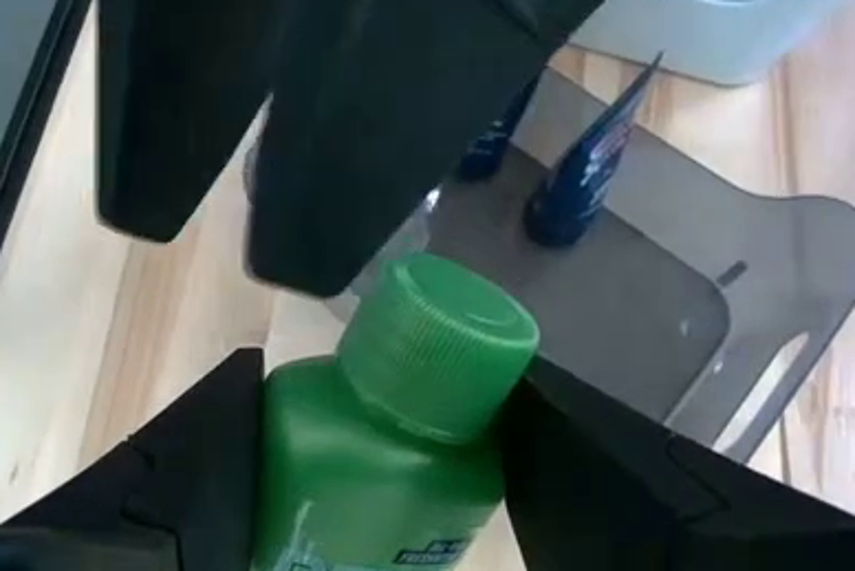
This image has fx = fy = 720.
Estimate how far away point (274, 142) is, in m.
0.07
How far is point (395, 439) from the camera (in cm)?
8.9
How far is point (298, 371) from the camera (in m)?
0.10
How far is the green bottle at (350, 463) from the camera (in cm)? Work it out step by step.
Actual size: about 3.2 cm
Edge pixels: (263, 443), (499, 498)
Apparent size = sqrt((499 - 263)^2 + (498 - 443)^2) = 242 px
Distance from the camera = focal length * actual size / apparent size = 720 * 3.2 / 242 = 9.5 cm
